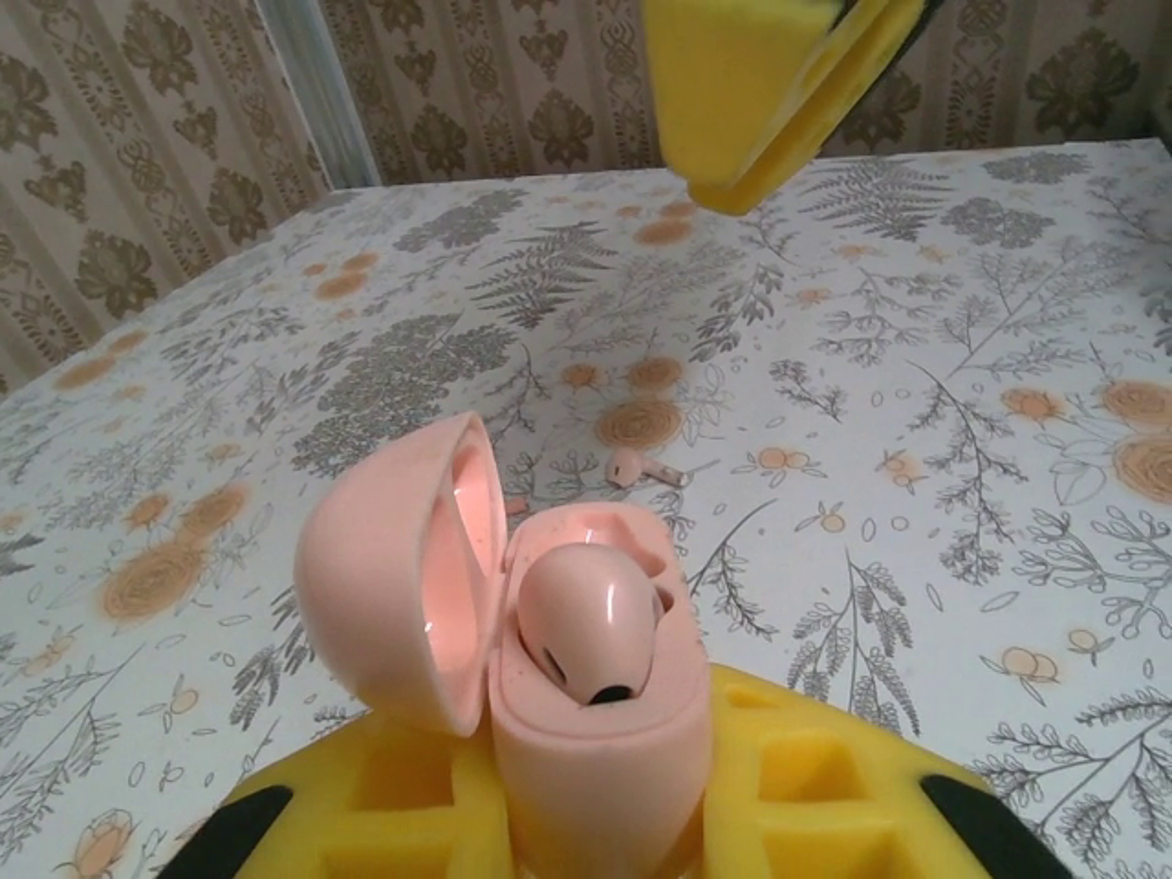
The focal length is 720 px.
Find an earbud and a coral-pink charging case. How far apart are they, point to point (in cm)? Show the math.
Earbud: pixel (588, 603), depth ≈ 6.2 cm
Coral-pink charging case: pixel (409, 568), depth ≈ 5.6 cm
Offset in the image plane ≈ 1.5 cm
Depth offset = 6.2 − 5.6 = 0.6 cm
Straight-line distance = √(offset in the image plane² + depth offset²) = √(1.5² + 0.6²) = 1.6 cm
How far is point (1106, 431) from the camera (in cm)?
26.9
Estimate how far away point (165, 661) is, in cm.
26.4
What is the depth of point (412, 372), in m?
0.403
